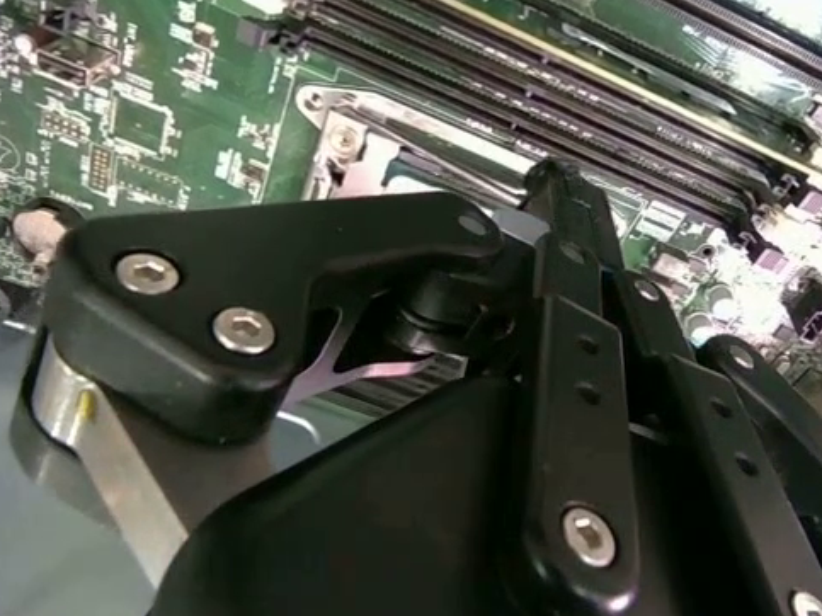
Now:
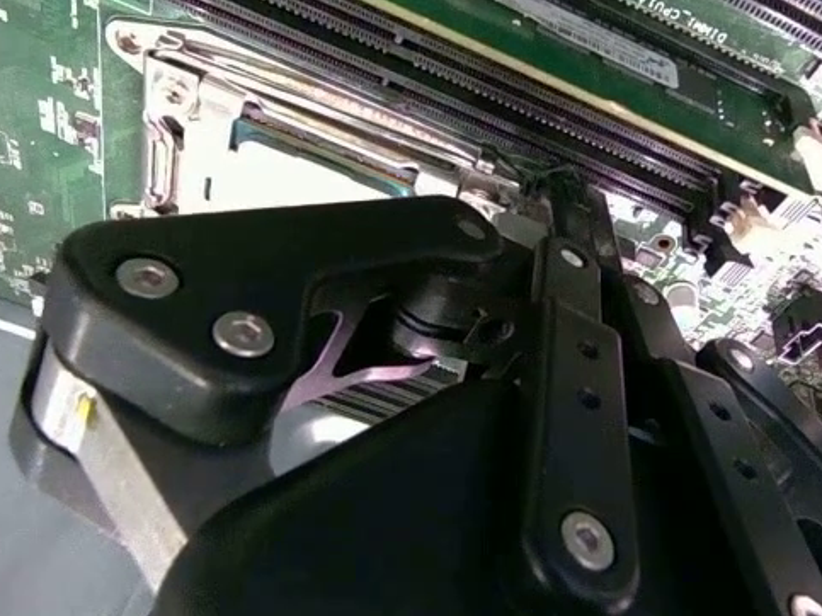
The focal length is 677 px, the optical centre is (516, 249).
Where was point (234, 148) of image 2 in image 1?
[384, 185]
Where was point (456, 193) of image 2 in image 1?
hidden
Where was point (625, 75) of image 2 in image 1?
[705, 105]
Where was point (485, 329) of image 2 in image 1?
on the gripper
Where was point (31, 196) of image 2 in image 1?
hidden
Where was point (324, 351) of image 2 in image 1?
on the gripper
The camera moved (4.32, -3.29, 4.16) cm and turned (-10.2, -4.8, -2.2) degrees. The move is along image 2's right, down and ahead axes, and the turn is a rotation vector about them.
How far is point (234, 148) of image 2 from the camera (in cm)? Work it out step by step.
In image 1: (384, 185)
Lens distortion: small
Corrected for the turn = (384, 185) rotated by (10.2, 4.8, 2.2) degrees = (444, 57)
Disparity in x = 444 - 234 = 210 px
Pixels from centre = 444 - 516 = -72 px
Depth = (focal length * move right - pixels from centre * move ahead) / disparity = (677 * 4.32 - (-72) * 4.16) / 210 = (2924.64 - (-299.52)) / 210 = 3224.16 / 210 = 15.4 cm
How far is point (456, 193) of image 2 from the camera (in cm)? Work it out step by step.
In image 1: hidden, so can't triangulate
Depth ~ 15.3 cm
